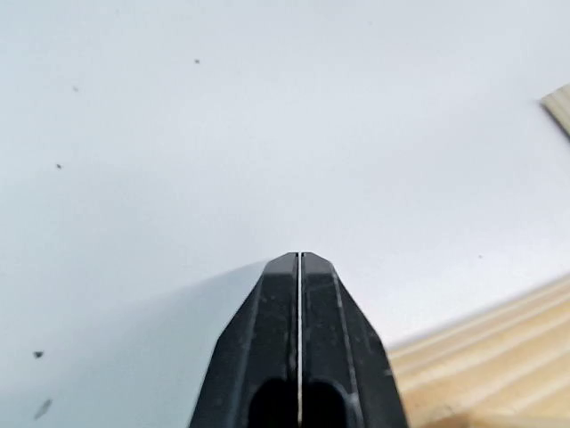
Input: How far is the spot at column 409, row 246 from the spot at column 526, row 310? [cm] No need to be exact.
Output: 6 cm
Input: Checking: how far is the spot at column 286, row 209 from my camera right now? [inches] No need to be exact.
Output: 5 in
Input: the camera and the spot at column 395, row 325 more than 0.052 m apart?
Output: Yep
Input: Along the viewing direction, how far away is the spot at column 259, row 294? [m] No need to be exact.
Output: 0.07 m
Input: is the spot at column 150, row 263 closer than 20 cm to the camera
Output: Yep
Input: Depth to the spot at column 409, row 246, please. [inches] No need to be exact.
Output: 5 in
